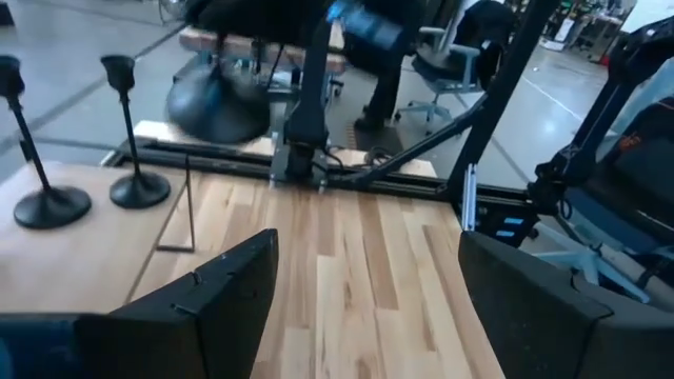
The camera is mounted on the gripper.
How far forward of the tool tip is the black candlestick holder located at (x=53, y=206), along the tool axis? Measure in cm.
Answer: approx. 24.7cm
Is the black candlestick holder located at (x=53, y=206) on the gripper's right or left side?
Answer: left
